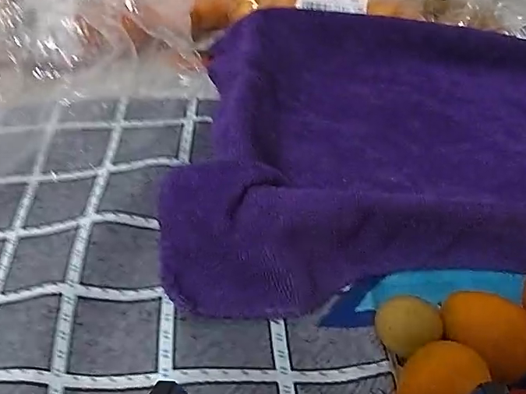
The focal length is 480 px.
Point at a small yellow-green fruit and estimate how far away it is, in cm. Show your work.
Pixel: (407, 326)
Opposite edges: (380, 339), (436, 306)
Size in the image = √((436 - 380)² + (339 - 306)²) = 65 px
True size ≈ 2.4 cm
Distance from the camera = focal length × true size / size in the image = 480 × 2.4 / 65 = 17.7 cm
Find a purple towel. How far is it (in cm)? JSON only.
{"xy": [438, 145], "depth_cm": 26.9}
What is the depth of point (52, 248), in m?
0.19
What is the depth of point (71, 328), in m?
0.17
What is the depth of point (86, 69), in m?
0.25
